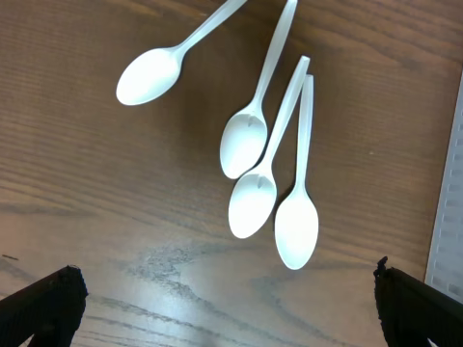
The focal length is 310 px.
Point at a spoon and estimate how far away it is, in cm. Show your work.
Location: (254, 196)
Edges: (240, 238), (299, 61)
Apparent span = √((299 − 240)² + (238 − 61)²) = 187 px
Real span ≈ 16.5 cm
Distance = focal length × real span ÷ apparent span = 310 × 16.5 ÷ 187 = 27.4 cm
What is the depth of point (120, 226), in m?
0.270
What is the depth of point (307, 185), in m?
0.279
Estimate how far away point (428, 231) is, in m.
0.283
